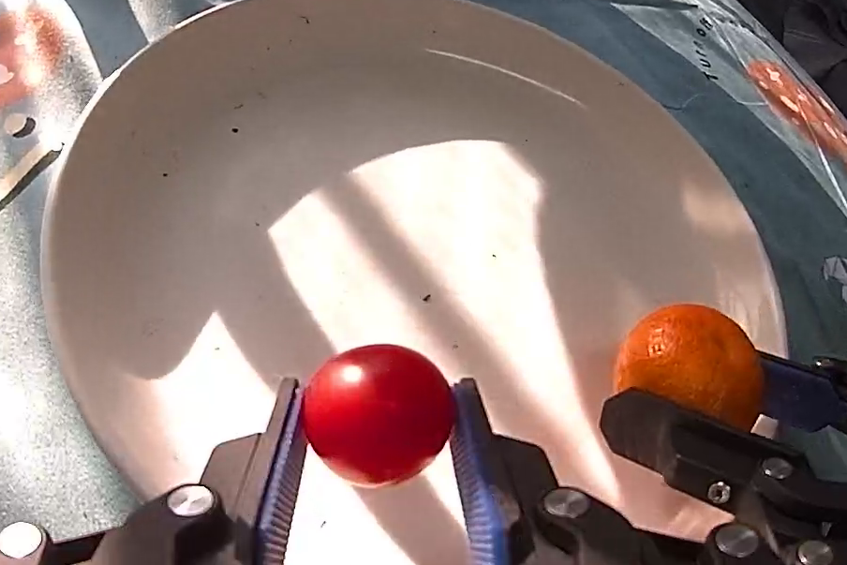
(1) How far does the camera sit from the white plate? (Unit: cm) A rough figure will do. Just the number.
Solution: 21
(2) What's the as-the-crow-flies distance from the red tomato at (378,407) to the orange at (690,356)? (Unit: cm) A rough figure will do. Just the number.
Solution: 10
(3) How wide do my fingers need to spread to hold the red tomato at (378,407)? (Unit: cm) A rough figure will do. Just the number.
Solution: 3
